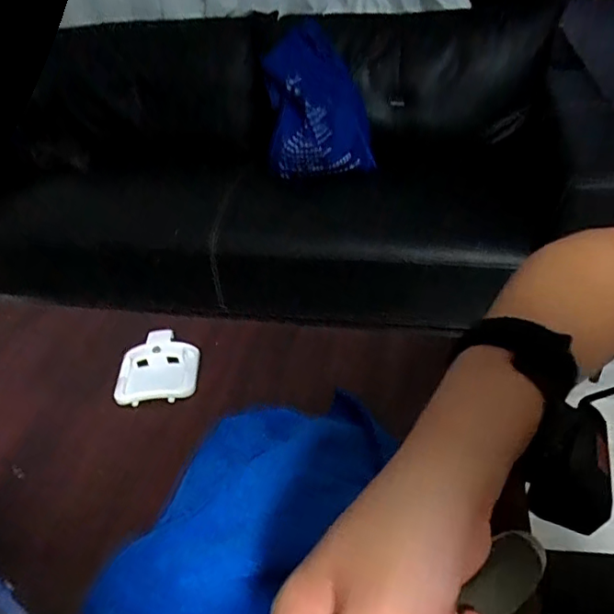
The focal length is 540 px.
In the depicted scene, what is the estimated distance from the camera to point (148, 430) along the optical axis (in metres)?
0.454

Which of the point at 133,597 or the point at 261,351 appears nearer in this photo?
the point at 133,597

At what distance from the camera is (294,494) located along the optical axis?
329 mm

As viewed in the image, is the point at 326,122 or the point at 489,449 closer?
the point at 489,449

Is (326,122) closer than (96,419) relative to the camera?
No

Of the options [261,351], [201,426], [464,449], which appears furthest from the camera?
[261,351]

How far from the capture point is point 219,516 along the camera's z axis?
308mm

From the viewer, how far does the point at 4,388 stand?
0.495 metres

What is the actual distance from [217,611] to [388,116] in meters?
1.465

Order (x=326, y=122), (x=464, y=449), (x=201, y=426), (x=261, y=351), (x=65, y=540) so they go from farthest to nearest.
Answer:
(x=326, y=122), (x=261, y=351), (x=201, y=426), (x=65, y=540), (x=464, y=449)

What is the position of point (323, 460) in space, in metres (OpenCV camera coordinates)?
(0.011, 0.102, 0.362)

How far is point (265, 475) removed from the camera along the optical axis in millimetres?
330

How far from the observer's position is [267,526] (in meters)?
0.310

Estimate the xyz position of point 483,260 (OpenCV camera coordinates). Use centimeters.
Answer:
(40.9, -10.8, 126.0)

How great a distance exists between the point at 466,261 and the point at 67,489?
1051mm

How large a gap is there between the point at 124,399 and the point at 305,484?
0.213 metres

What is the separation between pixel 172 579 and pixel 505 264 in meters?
1.118

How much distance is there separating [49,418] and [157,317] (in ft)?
0.450

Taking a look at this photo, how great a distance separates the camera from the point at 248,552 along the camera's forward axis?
0.976 feet

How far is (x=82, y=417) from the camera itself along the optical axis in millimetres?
468

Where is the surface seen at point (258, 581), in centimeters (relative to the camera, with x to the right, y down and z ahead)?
(-2.6, 14.7, 29.1)

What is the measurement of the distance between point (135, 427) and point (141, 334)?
0.107 m

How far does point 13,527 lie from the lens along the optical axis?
388 millimetres
